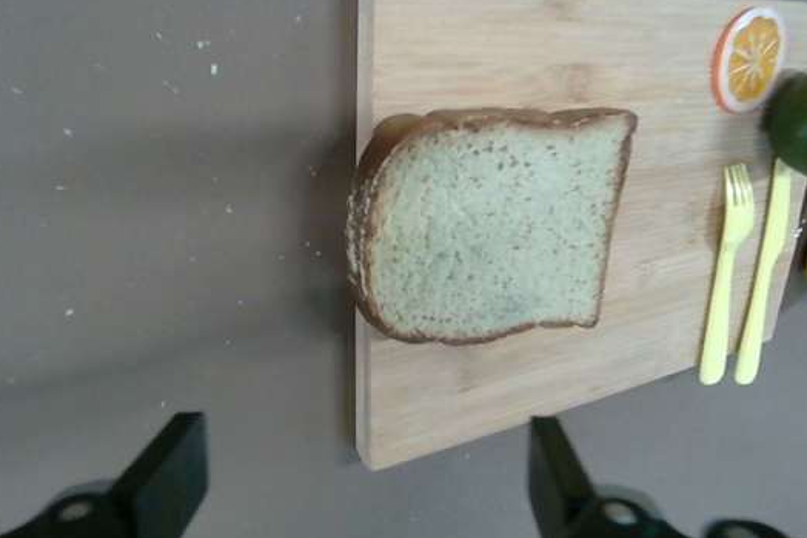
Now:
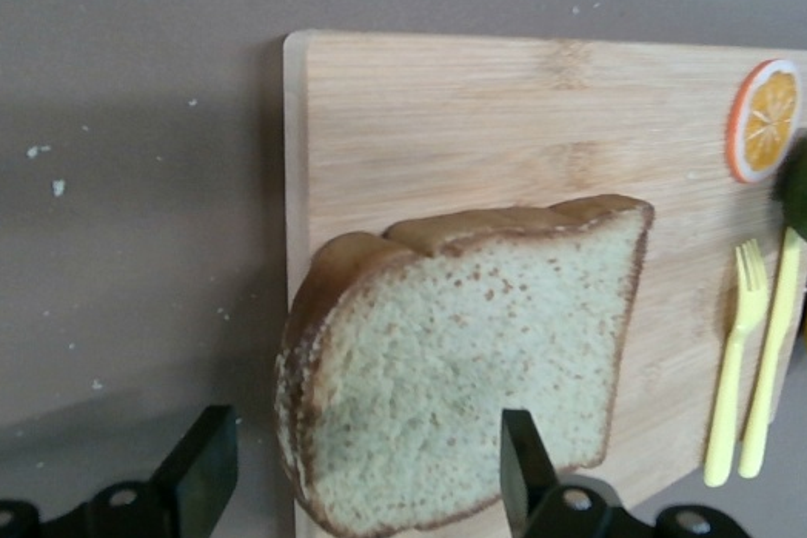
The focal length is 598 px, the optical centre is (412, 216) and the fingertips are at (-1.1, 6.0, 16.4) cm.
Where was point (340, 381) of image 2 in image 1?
[390, 212]
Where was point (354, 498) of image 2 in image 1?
[398, 304]
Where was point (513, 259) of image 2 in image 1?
[519, 141]
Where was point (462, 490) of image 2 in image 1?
[479, 319]
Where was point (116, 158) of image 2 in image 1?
[249, 52]
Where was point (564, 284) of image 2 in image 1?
[560, 167]
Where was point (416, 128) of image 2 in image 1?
[450, 42]
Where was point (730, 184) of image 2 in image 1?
[717, 112]
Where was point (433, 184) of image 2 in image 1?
[462, 85]
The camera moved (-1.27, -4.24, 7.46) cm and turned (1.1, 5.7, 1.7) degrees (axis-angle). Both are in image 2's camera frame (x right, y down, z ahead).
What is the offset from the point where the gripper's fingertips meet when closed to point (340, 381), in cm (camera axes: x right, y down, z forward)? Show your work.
In image 1: (390, 212)
Lens distortion: small
With the camera's turn undone = (390, 212) rotated by (-1.1, -5.7, -1.7) degrees = (330, 225)
Shift in y = 225 − 381 = -156 px
Pixels from centre = 225 − 216 = 9 px
Depth = (focal length × move down − pixels from centre × move ahead) / shift = (598 × (-4.24) − 9 × 7.46) / (-156) = (-2535.52 − 67.14) / (-156) = -2602.66 / (-156) = 16.7 cm
Right of the camera = (x − centre x) × depth / focal length = (340 − 412) × 16.7 / 598 = -2.0 cm
Down from the camera = (y − centre y) × depth / focal length = (381 − 216) × 16.7 / 598 = 4.6 cm
Offset = (right, down, depth) − fingertips = (-2.0, 4.6, 16.7) − (-1.1, 6.0, 16.4) = (-0.9, -1.4, 0.3) cm
Would the fingertips close on that exact spot? maybe
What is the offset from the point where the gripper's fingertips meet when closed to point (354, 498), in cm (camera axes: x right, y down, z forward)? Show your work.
In image 1: (398, 304)
Lens distortion: small
With the camera's turn undone = (398, 304) rotated by (-1.1, -5.7, -1.7) degrees = (341, 318)
Shift in y = 318 − 498 = -180 px
Pixels from centre = 318 − 216 = 102 px
Depth = (focal length × move down − pixels from centre × move ahead) / shift = (598 × (-4.24) − 102 × 7.46) / (-180) = (-2535.52 − 760.92) / (-180) = -3296.44 / (-180) = 18.3 cm
Right of the camera = (x − centre x) × depth / focal length = (354 − 412) × 18.3 / 598 = -1.8 cm
Down from the camera = (y − centre y) × depth / focal length = (498 − 216) × 18.3 / 598 = 8.6 cm
Offset = (right, down, depth) − fingertips = (-1.8, 8.6, 18.3) − (-1.1, 6.0, 16.4) = (-0.7, 2.6, 1.9) cm
Would the fingertips close on that exact spot? no
